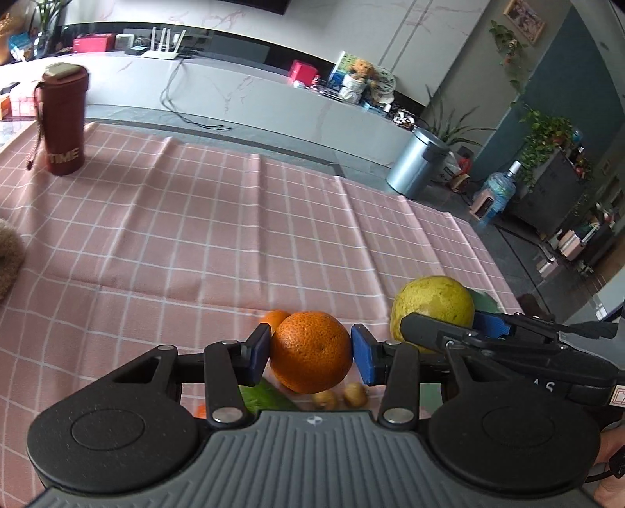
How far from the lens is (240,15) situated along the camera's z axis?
1184 millimetres

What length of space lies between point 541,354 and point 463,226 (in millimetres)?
695

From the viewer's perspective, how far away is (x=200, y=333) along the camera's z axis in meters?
0.263

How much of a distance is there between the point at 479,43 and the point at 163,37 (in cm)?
211.5

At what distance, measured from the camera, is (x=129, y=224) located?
1.008 ft

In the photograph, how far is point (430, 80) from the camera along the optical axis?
165.5 cm

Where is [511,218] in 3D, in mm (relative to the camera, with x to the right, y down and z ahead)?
(2134, -457, 2604)

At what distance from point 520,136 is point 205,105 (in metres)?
2.600

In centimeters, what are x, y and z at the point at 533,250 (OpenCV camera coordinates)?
(228.5, -11.1, 240.1)

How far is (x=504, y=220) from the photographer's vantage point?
2.462 meters

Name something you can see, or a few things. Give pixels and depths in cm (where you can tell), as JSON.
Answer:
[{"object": "maroon bottle", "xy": [65, 121]}, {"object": "pink checked tablecloth", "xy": [234, 218], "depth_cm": 39.0}]

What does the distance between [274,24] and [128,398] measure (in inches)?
73.65

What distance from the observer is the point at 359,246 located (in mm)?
457

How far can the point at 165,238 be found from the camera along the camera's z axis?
1.045 ft

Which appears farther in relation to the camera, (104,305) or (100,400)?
(104,305)

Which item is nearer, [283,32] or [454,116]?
[283,32]

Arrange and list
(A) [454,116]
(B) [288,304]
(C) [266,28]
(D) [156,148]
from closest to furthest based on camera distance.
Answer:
1. (B) [288,304]
2. (D) [156,148]
3. (C) [266,28]
4. (A) [454,116]

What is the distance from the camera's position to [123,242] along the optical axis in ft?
0.943
